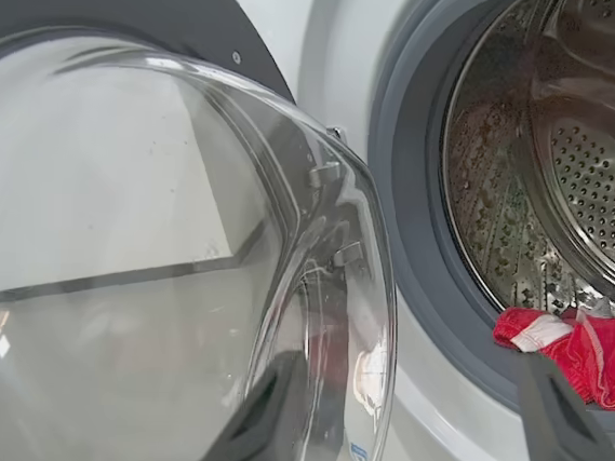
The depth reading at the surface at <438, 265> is 45.9 cm.
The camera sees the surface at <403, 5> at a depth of 35.8 cm.
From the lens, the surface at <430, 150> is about 44.5 cm away.
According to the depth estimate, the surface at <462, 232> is 48.7 cm from the camera.
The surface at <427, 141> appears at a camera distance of 43.7 cm.
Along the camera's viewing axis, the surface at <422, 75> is 38.4 cm out.
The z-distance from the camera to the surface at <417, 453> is 50.4 cm.
